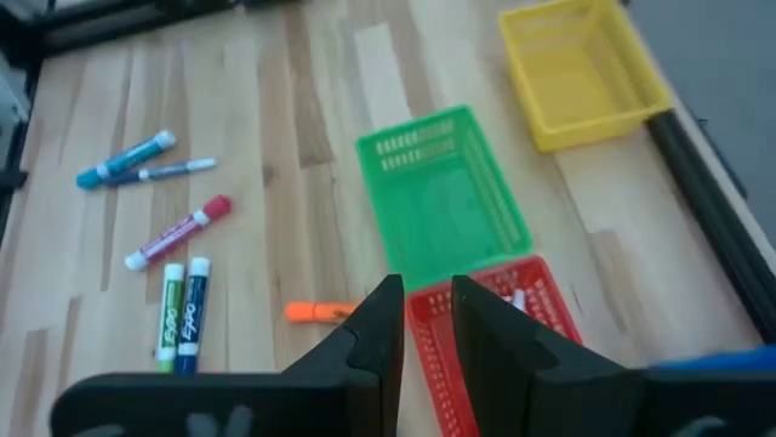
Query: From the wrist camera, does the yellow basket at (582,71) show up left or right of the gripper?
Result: Right
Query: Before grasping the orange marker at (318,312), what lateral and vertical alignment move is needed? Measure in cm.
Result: Left: 7.6 cm, then down: 14.7 cm
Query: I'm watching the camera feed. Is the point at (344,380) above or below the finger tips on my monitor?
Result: Below
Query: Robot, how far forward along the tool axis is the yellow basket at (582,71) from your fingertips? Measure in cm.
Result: 36.1 cm
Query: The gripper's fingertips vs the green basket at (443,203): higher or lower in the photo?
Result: Lower
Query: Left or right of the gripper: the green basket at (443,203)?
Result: Right
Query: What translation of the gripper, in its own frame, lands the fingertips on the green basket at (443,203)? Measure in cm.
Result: Right: 4.2 cm, then down: 6.6 cm, then forward: 27.8 cm
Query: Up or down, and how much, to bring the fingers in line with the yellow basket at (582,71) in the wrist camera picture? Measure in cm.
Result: Up: 5.9 cm
